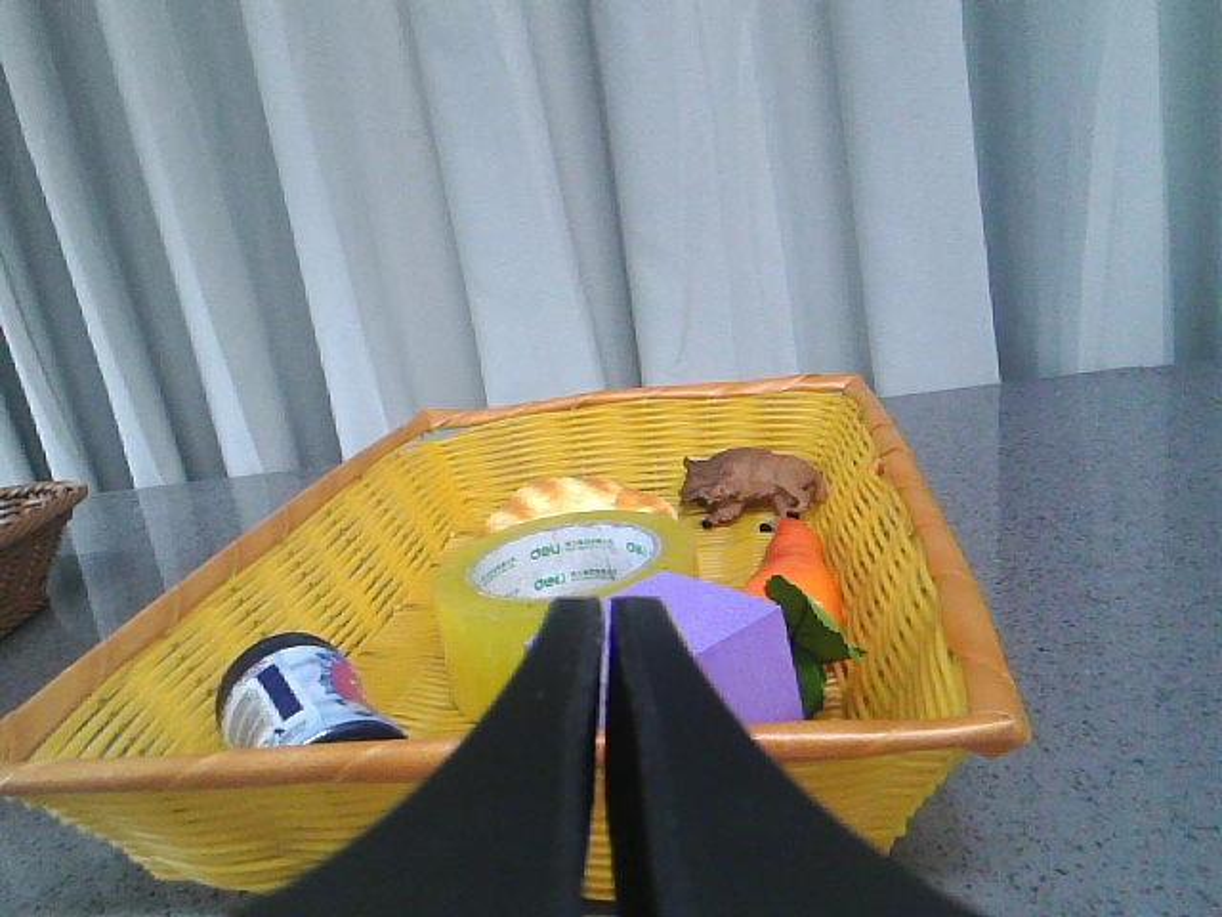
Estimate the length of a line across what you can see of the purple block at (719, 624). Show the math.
Physical size ≈ 6.5 cm
Edge pixels: (665, 571), (800, 703)
Size in pixels = √((800 − 665)² + (703 − 571)²) = 189 px
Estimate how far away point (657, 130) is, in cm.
70.6
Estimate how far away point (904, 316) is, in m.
0.732
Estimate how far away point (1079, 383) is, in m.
0.703
